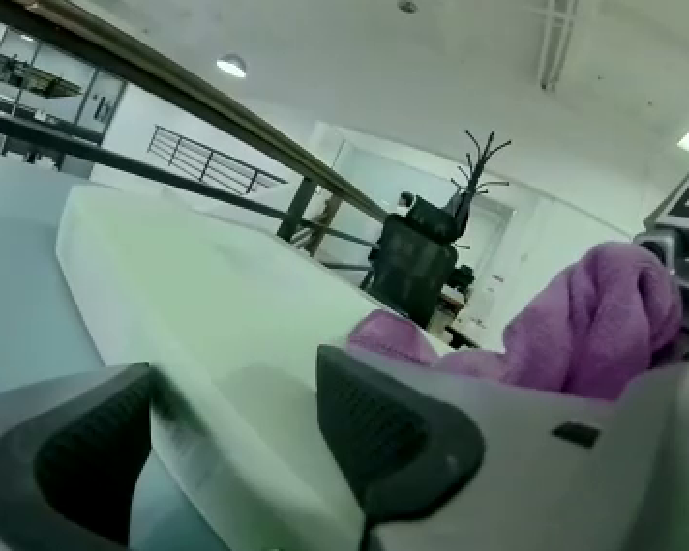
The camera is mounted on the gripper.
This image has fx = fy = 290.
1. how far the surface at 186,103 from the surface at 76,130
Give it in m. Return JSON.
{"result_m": 6.62}
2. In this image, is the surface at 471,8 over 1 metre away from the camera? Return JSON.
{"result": true}
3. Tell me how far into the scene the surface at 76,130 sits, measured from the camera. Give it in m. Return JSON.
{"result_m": 3.83}
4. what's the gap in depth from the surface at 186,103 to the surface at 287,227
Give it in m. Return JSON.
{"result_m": 0.61}
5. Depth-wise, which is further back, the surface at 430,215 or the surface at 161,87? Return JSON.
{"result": "surface at 430,215"}
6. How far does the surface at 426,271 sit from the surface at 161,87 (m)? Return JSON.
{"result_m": 1.51}
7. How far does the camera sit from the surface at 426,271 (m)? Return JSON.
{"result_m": 1.66}
